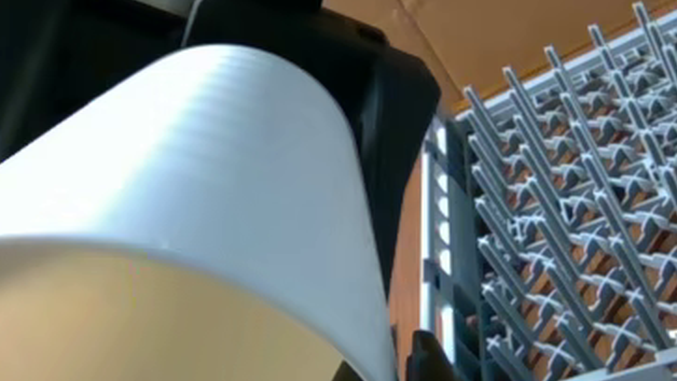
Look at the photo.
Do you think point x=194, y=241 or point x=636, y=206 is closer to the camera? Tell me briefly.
Point x=194, y=241, by the look of it.
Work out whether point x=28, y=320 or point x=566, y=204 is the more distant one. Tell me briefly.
point x=566, y=204
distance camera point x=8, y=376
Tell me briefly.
It's 4.7 inches away.
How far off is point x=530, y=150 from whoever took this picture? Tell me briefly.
25.5 inches.
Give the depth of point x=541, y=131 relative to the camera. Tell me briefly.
That's 27.5 inches.
